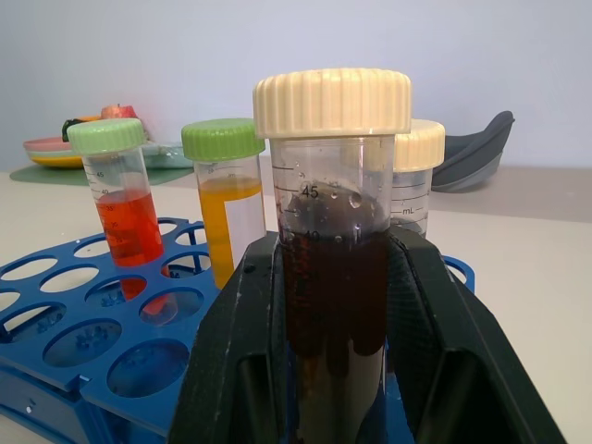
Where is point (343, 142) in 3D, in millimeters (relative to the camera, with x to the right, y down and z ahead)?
(10, -15, 71)

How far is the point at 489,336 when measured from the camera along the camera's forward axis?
0.197 feet

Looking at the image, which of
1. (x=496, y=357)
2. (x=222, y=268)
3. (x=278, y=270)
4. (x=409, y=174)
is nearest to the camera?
(x=496, y=357)

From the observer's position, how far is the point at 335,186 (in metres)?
0.07

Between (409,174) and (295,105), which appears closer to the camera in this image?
(295,105)

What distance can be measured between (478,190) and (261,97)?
0.40 metres

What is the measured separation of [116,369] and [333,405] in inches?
3.24

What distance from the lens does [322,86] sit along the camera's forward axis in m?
0.07

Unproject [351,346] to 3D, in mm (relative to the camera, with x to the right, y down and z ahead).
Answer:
(13, 28, 83)

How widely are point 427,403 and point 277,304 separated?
0.03 meters

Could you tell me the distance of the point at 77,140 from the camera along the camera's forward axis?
171 millimetres

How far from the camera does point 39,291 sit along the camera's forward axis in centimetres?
17.5

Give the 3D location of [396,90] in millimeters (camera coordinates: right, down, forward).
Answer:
(20, -26, 71)

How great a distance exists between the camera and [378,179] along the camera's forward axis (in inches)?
2.96

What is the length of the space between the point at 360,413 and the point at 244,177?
0.313 feet

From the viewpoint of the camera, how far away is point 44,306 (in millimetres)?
166

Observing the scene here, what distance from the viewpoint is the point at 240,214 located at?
153 mm

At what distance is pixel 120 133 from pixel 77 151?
0.080 feet

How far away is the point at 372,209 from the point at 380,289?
0.064 feet

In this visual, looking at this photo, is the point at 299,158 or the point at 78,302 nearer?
the point at 299,158

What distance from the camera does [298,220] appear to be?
0.259 ft

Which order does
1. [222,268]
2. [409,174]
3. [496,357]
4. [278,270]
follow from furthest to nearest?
[222,268] → [409,174] → [278,270] → [496,357]

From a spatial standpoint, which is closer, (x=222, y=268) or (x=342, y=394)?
(x=342, y=394)
